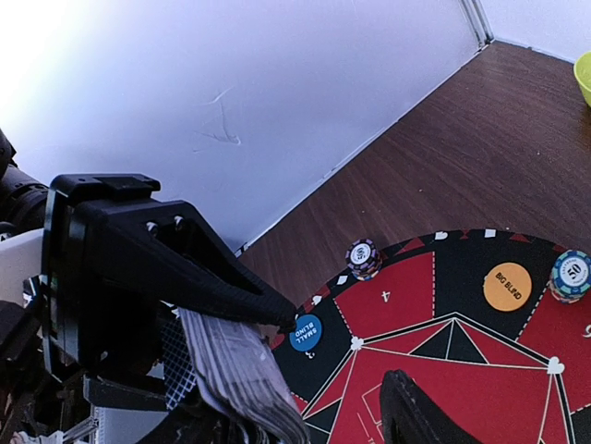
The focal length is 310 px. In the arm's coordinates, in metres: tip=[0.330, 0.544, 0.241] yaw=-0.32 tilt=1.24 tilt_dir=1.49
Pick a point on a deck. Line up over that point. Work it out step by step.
Deck: at (241, 370)
Where the gripper would land: (305, 388)
Gap right in the image: about -0.002 m
Gap up in the image: about 0.000 m
Image right, in the arm's axes = (cos(yaw), sin(yaw)) = (cos(-0.32), sin(-0.32)) = (0.949, -0.315)
Image up, in the arm's axes = (-sin(yaw), cos(yaw)) = (0.315, 0.949)
Move = gap right * image right + gap up * image up = -0.002 * (0.949, -0.315) + 0.000 * (0.315, 0.949) = (-0.002, 0.001) m
Goal = tip + move = (0.330, 0.544) + (-0.002, 0.001) = (0.328, 0.545) m
Distance to move = sqrt((-0.002)^2 + 0.001^2) = 0.002 m
Already lined up (within 0.02 m)? 0.002 < 0.02, so yes
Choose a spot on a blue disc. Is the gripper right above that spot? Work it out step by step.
Blue disc: at (306, 333)
Where the gripper would land: (305, 388)
Gap right in the image: about -0.147 m
Gap up in the image: about 0.130 m
Image right, in the arm's axes = (cos(yaw), sin(yaw)) = (cos(-0.32), sin(-0.32)) = (0.949, -0.315)
Image up, in the arm's axes = (-sin(yaw), cos(yaw)) = (0.315, 0.949)
Move = gap right * image right + gap up * image up = -0.147 * (0.949, -0.315) + 0.130 * (0.315, 0.949) = (-0.099, 0.170) m
Goal = tip + move = (0.330, 0.544) + (-0.099, 0.170) = (0.231, 0.714) m
Distance to move = sqrt((-0.099)^2 + 0.170^2) = 0.197 m
Lined up (within 0.02 m)? 0.197 >= 0.02, so no
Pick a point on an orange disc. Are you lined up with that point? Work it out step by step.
Orange disc: at (507, 285)
Where the gripper would land: (305, 388)
Gap right in the image: about 0.089 m
Gap up in the image: about 0.100 m
Image right, in the arm's axes = (cos(yaw), sin(yaw)) = (cos(-0.32), sin(-0.32)) = (0.949, -0.315)
Image up, in the arm's axes = (-sin(yaw), cos(yaw)) = (0.315, 0.949)
Move = gap right * image right + gap up * image up = 0.089 * (0.949, -0.315) + 0.100 * (0.315, 0.949) = (0.116, 0.067) m
Goal = tip + move = (0.330, 0.544) + (0.116, 0.067) = (0.446, 0.611) m
Distance to move = sqrt(0.116^2 + 0.067^2) = 0.134 m
Lined up (within 0.02 m)? 0.134 >= 0.02, so no
